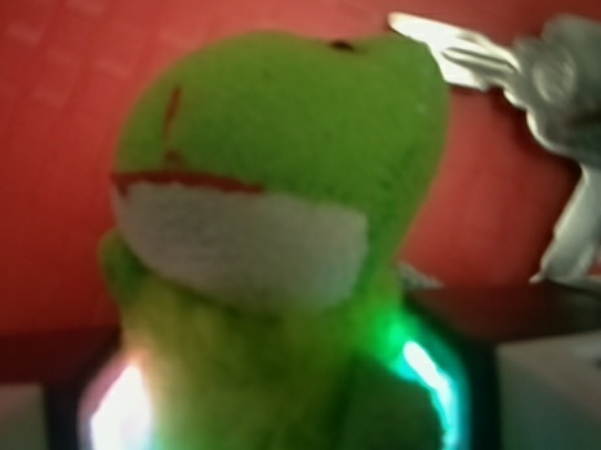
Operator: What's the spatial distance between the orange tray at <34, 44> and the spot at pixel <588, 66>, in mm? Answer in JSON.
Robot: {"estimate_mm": 90}
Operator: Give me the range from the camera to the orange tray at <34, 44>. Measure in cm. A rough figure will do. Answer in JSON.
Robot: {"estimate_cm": 6}
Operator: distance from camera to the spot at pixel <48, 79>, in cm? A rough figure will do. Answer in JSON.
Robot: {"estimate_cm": 6}
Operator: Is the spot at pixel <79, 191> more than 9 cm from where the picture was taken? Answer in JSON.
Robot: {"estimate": false}
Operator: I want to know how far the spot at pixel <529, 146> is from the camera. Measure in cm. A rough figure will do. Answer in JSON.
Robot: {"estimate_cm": 7}
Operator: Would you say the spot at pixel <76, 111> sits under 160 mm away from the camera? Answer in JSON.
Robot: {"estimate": true}
